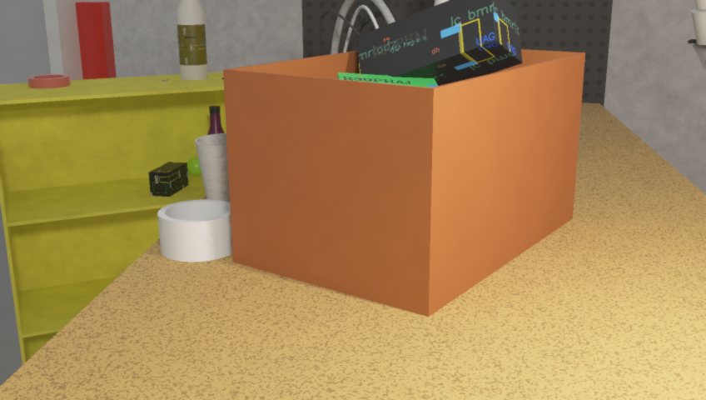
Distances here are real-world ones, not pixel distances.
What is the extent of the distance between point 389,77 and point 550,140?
0.21 m

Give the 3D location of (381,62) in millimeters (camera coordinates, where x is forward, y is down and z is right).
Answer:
(965, -170, 35)

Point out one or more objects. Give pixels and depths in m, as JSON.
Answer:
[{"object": "box", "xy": [444, 42], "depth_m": 0.914}]

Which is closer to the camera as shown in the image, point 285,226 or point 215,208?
point 285,226

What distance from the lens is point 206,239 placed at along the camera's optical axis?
897 mm

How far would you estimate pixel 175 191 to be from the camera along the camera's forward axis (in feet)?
7.09

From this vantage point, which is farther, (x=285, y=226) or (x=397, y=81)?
(x=397, y=81)

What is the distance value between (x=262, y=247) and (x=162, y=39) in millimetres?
4400

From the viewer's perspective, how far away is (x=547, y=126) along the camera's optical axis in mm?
924

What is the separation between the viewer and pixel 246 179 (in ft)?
2.81

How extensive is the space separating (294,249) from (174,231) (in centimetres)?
15.4

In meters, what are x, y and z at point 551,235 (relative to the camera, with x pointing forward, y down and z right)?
(0.984, 0.045, 0.250)

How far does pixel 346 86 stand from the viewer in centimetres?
74.8

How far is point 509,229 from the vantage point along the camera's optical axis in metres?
0.88

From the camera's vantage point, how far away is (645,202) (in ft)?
3.69

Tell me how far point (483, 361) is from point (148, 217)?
1.86 m

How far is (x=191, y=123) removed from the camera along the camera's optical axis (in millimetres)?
2353
